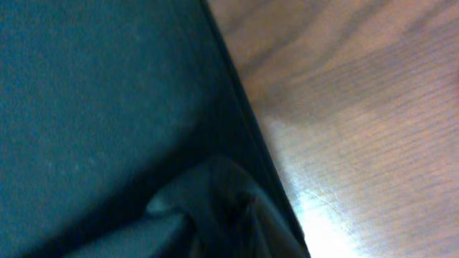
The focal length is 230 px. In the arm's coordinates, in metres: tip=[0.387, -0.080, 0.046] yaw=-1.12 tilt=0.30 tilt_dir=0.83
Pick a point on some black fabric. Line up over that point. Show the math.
Black fabric: pixel (122, 110)
Spot straight below the gripper: (236, 171)
Error right in the picture ≈ -0.074 m
Error up in the picture ≈ 0.037 m
Picture right, in the arm's axes = (cos(yaw), sin(yaw)) = (cos(-1.12), sin(-1.12)) = (0.436, -0.900)
Picture up, in the arm's axes = (-sin(yaw), cos(yaw)) = (0.900, 0.436)
Move = error right * picture right + error up * picture up = -0.074 * (0.436, -0.900) + 0.037 * (0.900, 0.436) = (0.001, 0.083) m
Target = tip + move = (0.387, -0.080) + (0.001, 0.083) = (0.388, 0.003) m
Distance to move = sqrt(0.001^2 + 0.083^2) = 0.083 m
Lined up already (within 0.02 m)? 0.083 >= 0.02, so no
